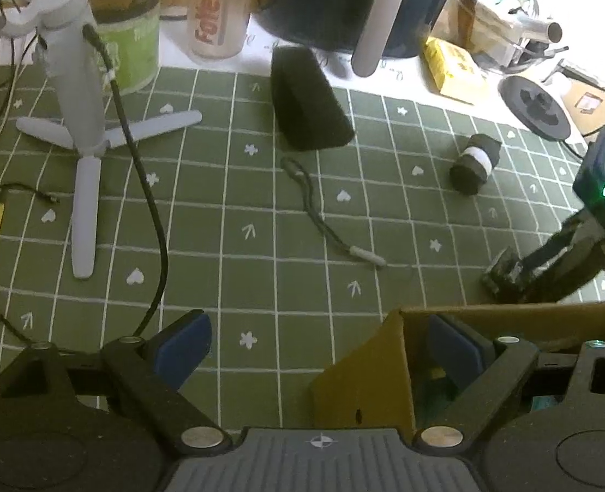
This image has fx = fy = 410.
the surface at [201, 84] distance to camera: 44.4 centimeters.
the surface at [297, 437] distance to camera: 6.4 centimeters.
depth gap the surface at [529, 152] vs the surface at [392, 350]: 36.0 centimeters.
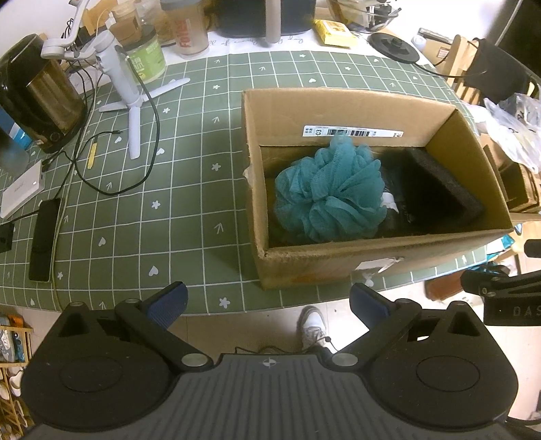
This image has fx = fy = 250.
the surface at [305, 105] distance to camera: 23.8 centimeters.
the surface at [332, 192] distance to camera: 24.1 centimeters.
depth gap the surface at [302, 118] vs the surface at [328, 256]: 8.3 centimeters.
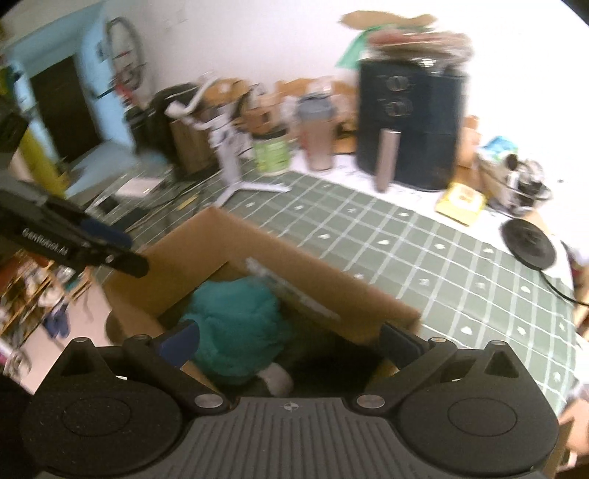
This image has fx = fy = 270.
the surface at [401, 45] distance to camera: 34.9 centimeters.
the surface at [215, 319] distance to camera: 26.1 centimeters.
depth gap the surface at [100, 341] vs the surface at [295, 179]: 60.5 centimeters.
